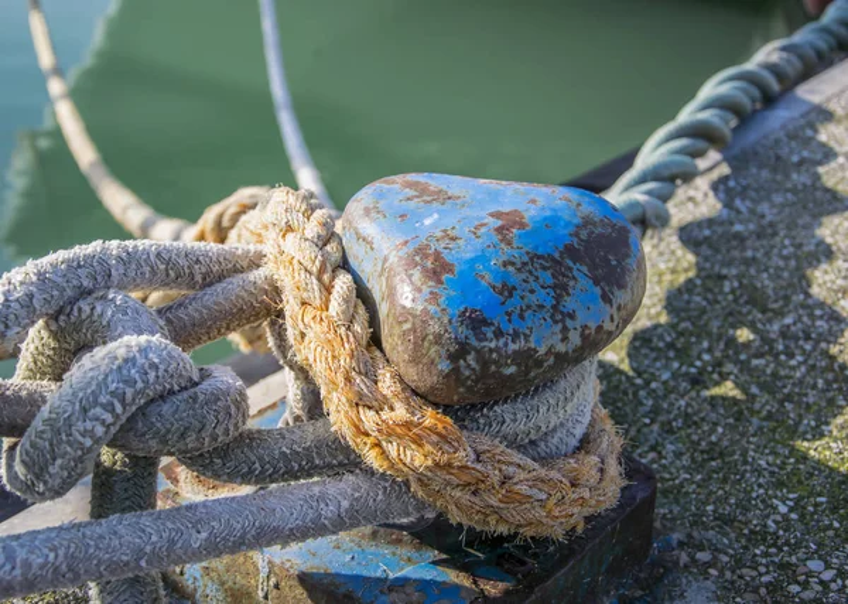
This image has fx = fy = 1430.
- If I drew a straight line from the spot at pixel (95, 330) to the blue painted bollard at (489, 279), how long would it be, in feet? Tell me briefly.
- My estimate is 1.2 feet.
- What's the depth to the yellow braided rope at (410, 417), in feet? Tell me briefly.
- I'd estimate 4.2 feet.
- Could you tell me how far apart the spot at pixel (301, 316) and the yellow braided rope at (410, 417) really are, in feet? Tell me briefly.
- About 0.5 feet.
